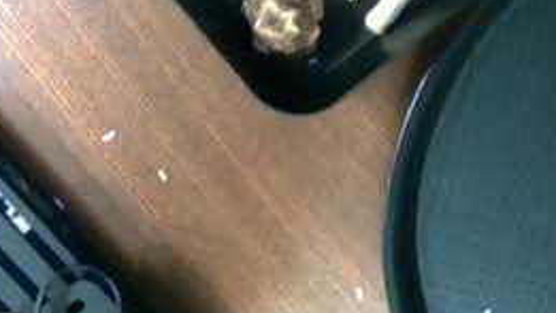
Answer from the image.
**Estimate the camera's range to point (446, 152). Roughly is fine. Use a full sentence.**
Point (446, 152) lies at roughly 33 centimetres from the camera.

**How far away does point (540, 243) sit from the point where this was shot? Roughly is fine. Use a full sentence.**
The camera is separated from point (540, 243) by 33 centimetres.

**Depth estimate for point (522, 222), please. Roughly is fine. Use a full sentence.**
Point (522, 222) lies at roughly 33 centimetres from the camera.

**Tell me the distance between point (216, 150) and point (540, 243). Roughly is fine. Use a full sentence.**
The real-world distance between point (216, 150) and point (540, 243) is approximately 17 centimetres.

**Determine whether point (199, 116) is positioned at a distance of less than 71 centimetres from the camera. True or false?**
True.

